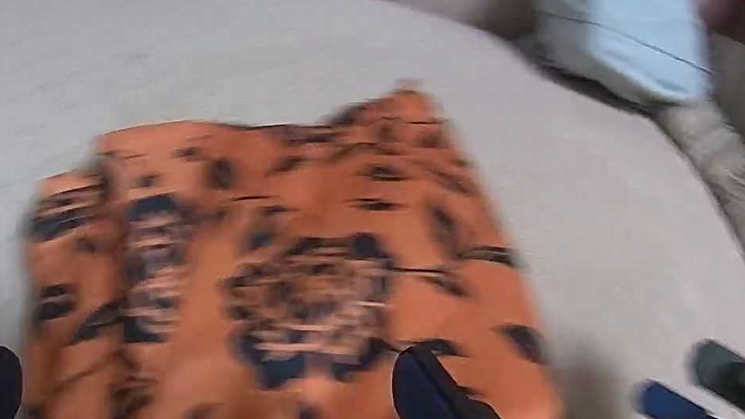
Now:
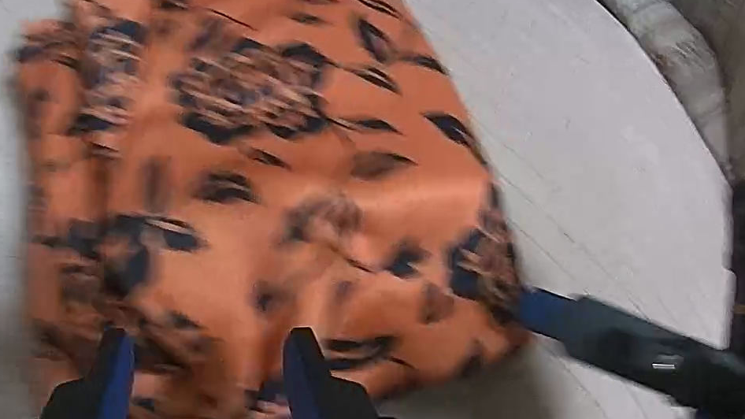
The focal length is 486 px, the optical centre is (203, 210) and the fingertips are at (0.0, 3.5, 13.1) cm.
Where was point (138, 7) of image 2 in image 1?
[185, 178]
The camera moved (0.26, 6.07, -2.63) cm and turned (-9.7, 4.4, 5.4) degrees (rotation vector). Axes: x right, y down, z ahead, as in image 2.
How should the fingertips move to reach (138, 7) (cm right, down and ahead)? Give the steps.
Match in image 1: (185, 178)
Lens distortion: too large to triangulate
Estimated depth: about 26.1 cm
Right of the camera: about -3.8 cm
Down from the camera: about -11.7 cm
Offset = (right, down, depth) - fingertips = (-3.8, -11.7, 26.1) - (0.0, 3.5, 13.1) = (-3.8, -15.2, 13.0) cm
Between the fingers? no
